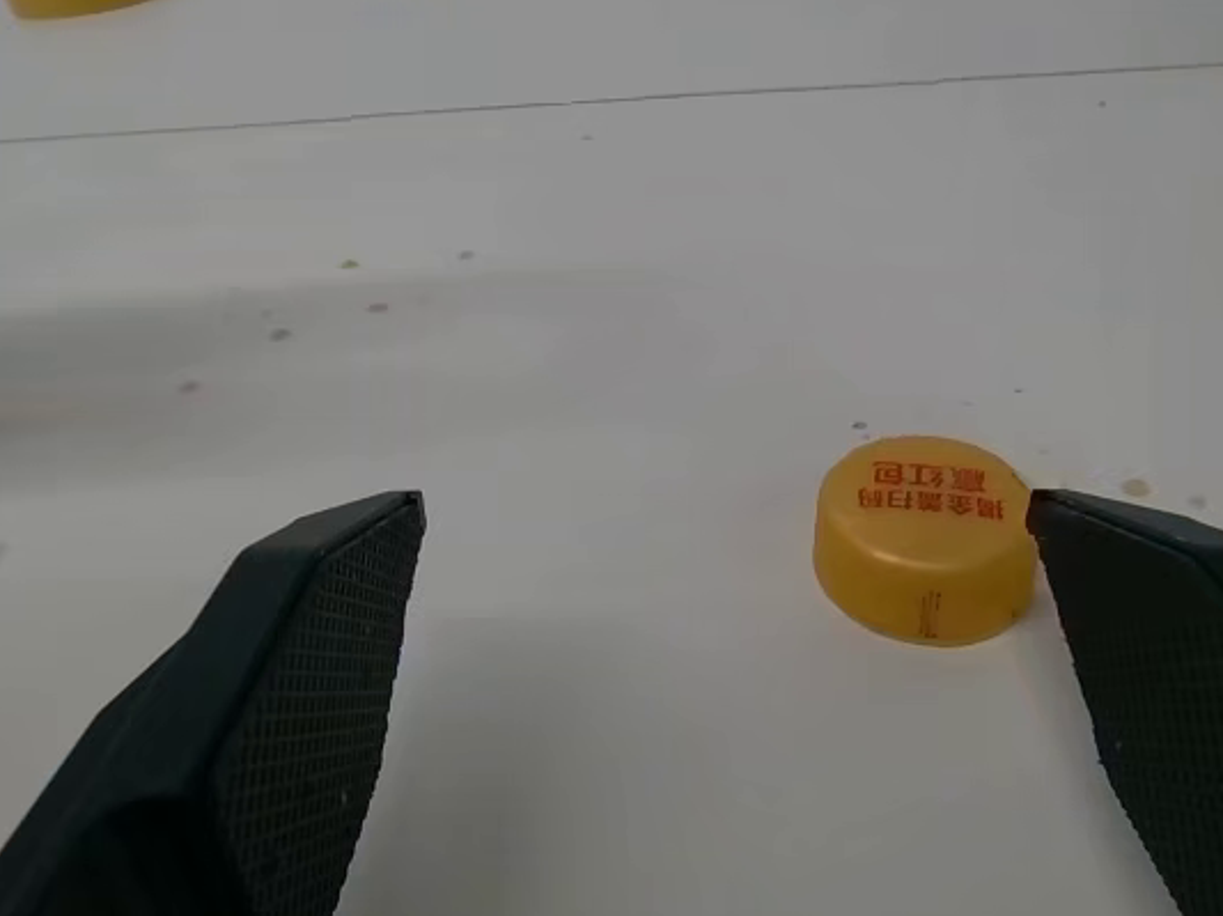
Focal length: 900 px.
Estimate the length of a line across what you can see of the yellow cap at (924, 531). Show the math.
True size ~ 3.2 cm
Opposite edges: (924, 437), (924, 643)
Size in the image = 643 - 437 = 206 px
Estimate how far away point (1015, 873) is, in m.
0.090
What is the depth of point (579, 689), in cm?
11.5
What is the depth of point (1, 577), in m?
0.140
